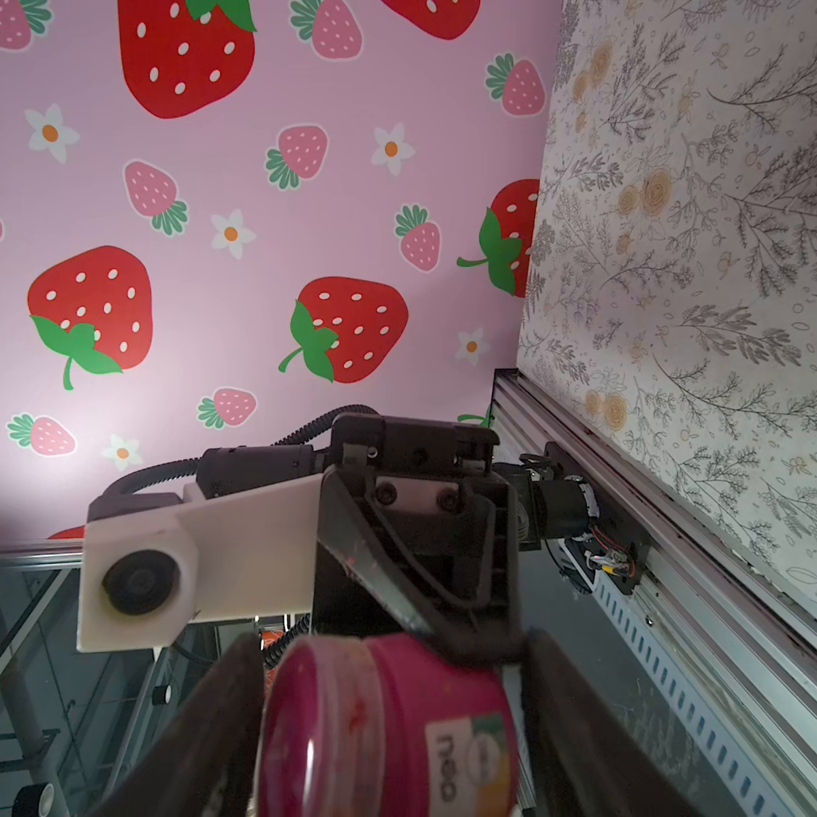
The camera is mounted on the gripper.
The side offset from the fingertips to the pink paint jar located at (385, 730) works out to 1 millimetre to the left.
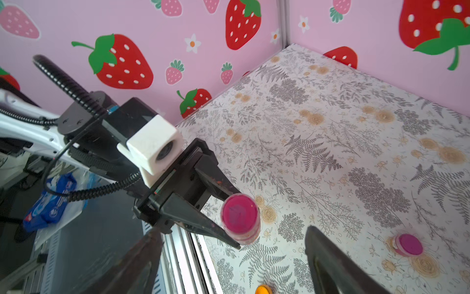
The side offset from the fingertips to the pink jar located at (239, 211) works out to 5 millimetres to the right.
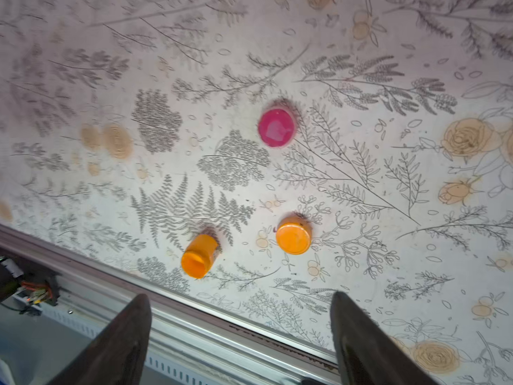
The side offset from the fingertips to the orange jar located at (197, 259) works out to 44 millimetres to the left.
